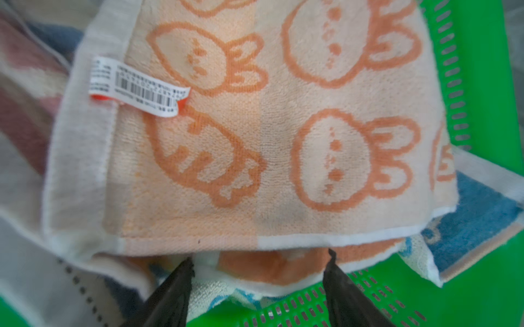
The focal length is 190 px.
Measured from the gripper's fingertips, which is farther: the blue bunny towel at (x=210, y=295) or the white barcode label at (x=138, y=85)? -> white barcode label
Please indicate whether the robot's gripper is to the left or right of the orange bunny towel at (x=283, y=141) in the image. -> left
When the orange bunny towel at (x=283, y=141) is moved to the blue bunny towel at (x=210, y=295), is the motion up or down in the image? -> down
